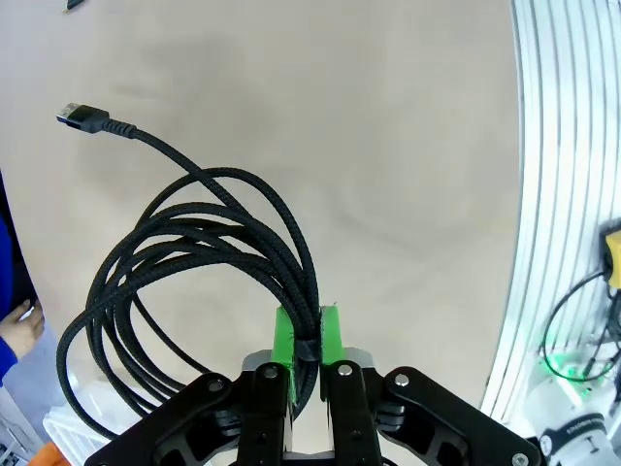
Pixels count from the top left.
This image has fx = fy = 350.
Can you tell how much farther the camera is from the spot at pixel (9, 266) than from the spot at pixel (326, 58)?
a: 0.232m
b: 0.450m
a
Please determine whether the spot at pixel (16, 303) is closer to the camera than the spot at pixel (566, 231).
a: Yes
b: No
b
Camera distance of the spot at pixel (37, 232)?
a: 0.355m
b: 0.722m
a
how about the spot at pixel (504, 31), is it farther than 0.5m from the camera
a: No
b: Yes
a
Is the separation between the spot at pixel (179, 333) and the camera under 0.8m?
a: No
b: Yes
b
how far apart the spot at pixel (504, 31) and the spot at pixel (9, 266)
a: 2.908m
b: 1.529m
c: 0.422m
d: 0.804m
d
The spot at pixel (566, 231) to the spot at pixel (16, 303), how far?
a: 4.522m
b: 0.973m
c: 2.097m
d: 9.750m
b
